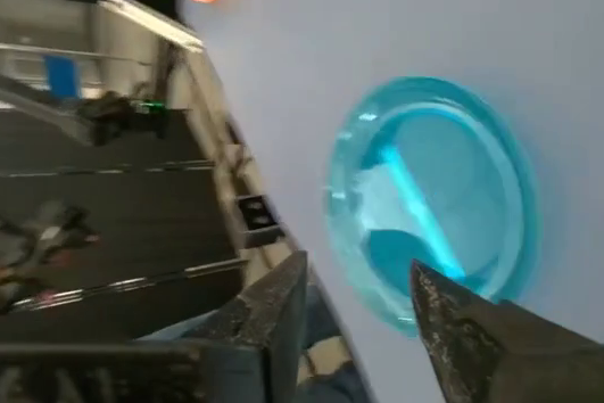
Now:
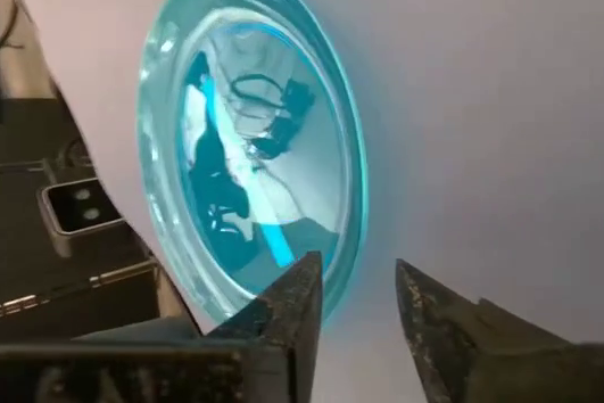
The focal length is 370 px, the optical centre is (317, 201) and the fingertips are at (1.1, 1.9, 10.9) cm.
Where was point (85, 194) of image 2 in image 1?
[259, 205]
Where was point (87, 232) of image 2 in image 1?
[259, 232]
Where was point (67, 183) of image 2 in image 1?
[247, 196]
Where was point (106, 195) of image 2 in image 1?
[266, 207]
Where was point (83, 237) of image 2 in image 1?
[256, 235]
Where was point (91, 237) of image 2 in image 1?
[260, 236]
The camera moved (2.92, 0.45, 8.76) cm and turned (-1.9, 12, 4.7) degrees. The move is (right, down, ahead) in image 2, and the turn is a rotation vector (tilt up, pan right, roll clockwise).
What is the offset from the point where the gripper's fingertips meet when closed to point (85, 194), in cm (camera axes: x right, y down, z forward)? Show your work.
In image 1: (259, 205)
Lens distortion: small
Corrected for the turn = (259, 205) rotated by (1.9, -12, -4.7) degrees = (176, 201)
Parallax in x = 176 - 85 = 91 px
Pixels from centre = 176 - 317 = -141 px
Depth = (focal length * move right - pixels from centre * move ahead) / parallax = (370 * 2.92 - (-141) * 8.76) / 91 = (1080.4 - (-1235.16)) / 91 = 2315.56 / 91 = 25.4 cm
Right of the camera = (x - centre x) * depth / focal length = (85 - 317) * 25.4 / 370 = -15.9 cm
Down from the camera = (y - centre y) * depth / focal length = (194 - 201) * 25.4 / 370 = -0.5 cm
Offset = (right, down, depth) - fingertips = (-15.9, -0.5, 25.4) - (1.1, 1.9, 10.9) = (-17.0, -2.4, 14.5) cm
If I closed now, would that point be between the fingertips? no
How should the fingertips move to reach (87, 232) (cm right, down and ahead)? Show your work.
In image 1: (259, 232)
Lens distortion: small
Corrected for the turn = (259, 232) rotated by (1.9, -12, -4.7) degrees = (178, 229)
Parallax in x = 178 - 87 = 91 px
Pixels from centre = 178 - 317 = -139 px
Depth = (focal length * move right - pixels from centre * move ahead) / parallax = (370 * 2.92 - (-139) * 8.76) / 91 = (1080.4 - (-1217.64)) / 91 = 2298.04 / 91 = 25.3 cm
Right of the camera: about -15.9 cm
Down from the camera: about 2.2 cm
Offset = (right, down, depth) - fingertips = (-15.9, 2.2, 25.3) - (1.1, 1.9, 10.9) = (-17.0, 0.3, 14.4) cm
If I closed now, would that point be between the fingertips? no
